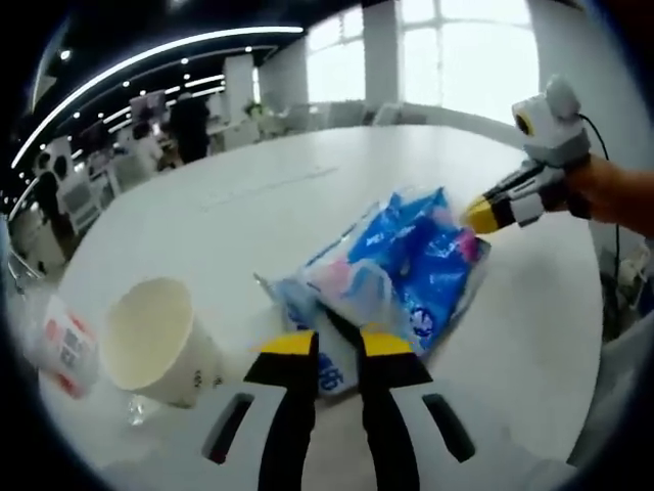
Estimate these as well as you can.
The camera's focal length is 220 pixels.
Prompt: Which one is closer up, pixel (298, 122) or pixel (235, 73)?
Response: Pixel (298, 122)

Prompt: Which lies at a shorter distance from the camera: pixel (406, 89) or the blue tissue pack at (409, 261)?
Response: The blue tissue pack at (409, 261)

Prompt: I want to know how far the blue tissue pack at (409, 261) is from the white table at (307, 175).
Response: Roughly 13.7 in

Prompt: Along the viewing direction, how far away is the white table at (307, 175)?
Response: Roughly 17.3 in

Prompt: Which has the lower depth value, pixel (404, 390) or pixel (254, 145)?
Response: Pixel (404, 390)

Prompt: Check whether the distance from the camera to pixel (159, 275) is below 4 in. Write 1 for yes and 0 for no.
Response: 0

